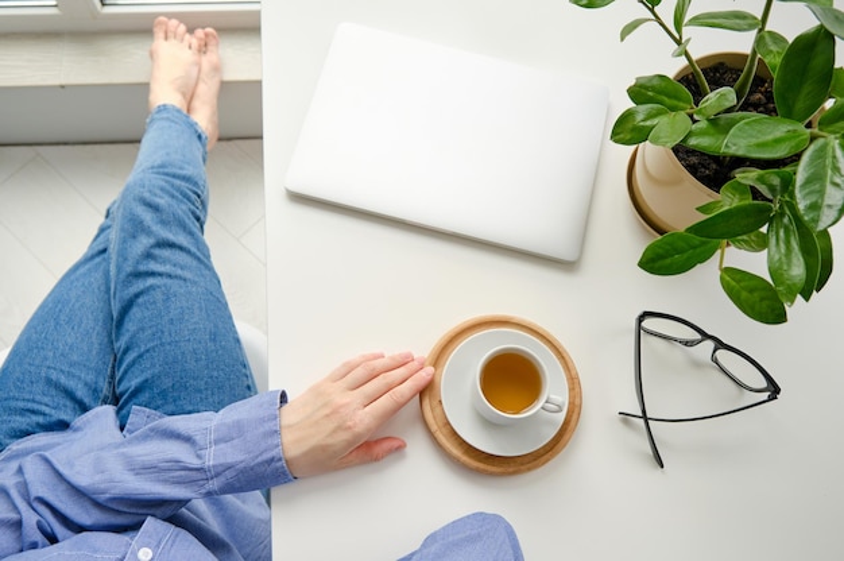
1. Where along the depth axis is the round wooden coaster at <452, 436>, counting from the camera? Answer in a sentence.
The round wooden coaster at <452, 436> has a depth from the camera of 105.4cm.
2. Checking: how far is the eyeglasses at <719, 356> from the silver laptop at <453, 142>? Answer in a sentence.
The estimated distance from the silver laptop at <453, 142> to the eyeglasses at <719, 356> is 35.4cm.
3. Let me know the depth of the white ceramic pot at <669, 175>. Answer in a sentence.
The z-distance from the camera to the white ceramic pot at <669, 175> is 104.4cm.
